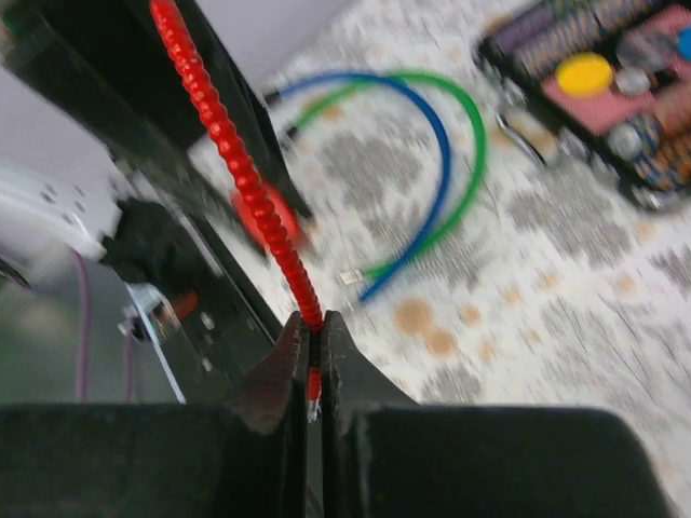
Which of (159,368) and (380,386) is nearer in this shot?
(380,386)

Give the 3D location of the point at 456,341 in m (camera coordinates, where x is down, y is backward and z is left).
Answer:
(0.079, -0.453, -0.105)

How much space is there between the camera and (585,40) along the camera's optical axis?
0.514m

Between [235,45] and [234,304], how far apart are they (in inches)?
18.25

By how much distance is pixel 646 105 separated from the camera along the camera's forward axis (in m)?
0.456

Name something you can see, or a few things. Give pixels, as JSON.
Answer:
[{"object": "blue cable", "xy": [443, 172]}, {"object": "green cable", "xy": [478, 162]}]

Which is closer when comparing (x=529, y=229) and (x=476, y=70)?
(x=529, y=229)

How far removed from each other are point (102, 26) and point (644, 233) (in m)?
0.454

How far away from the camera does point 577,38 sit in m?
0.512

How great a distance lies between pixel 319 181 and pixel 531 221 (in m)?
0.265

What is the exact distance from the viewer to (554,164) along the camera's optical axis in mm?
499

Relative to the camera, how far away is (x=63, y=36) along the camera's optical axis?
0.157 meters

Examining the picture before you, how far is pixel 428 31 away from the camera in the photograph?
2.174ft

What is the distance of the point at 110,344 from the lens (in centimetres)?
61.7

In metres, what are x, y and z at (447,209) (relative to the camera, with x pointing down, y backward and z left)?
(-0.054, -0.520, -0.111)

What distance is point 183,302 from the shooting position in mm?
592

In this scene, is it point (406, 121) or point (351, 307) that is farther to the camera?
point (406, 121)

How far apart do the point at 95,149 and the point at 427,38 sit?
0.551 metres
